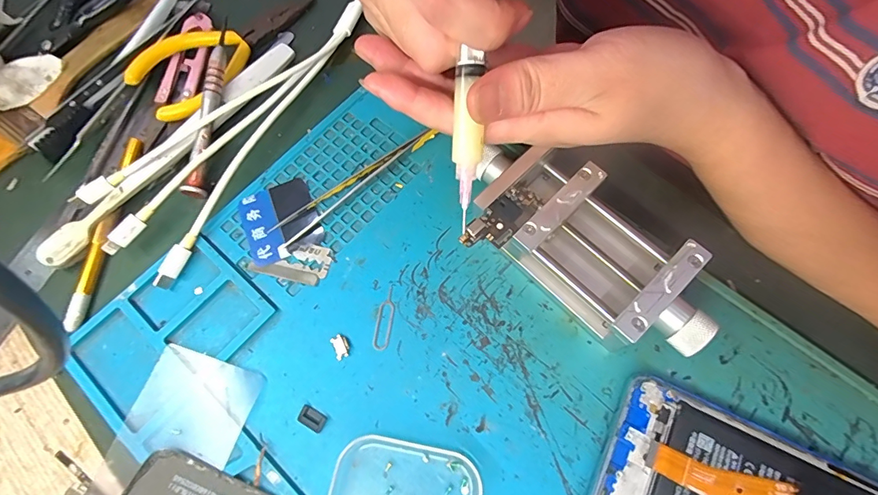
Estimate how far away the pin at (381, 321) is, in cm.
22.8
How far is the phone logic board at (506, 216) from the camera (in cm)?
21.3
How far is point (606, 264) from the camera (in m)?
0.205
